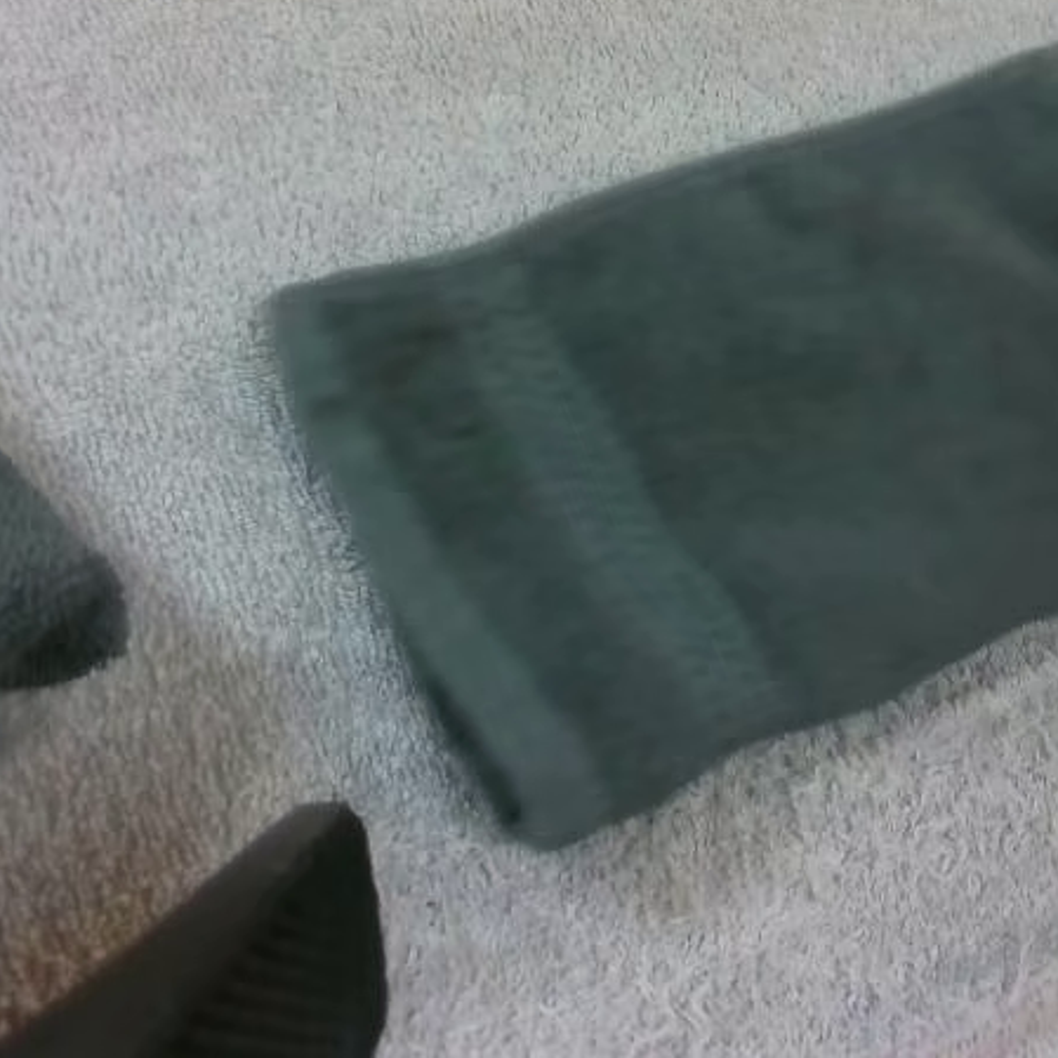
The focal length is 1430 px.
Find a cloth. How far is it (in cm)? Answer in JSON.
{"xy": [701, 458], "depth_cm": 34.5}
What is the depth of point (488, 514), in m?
0.32
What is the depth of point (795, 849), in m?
0.32
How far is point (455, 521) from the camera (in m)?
0.31
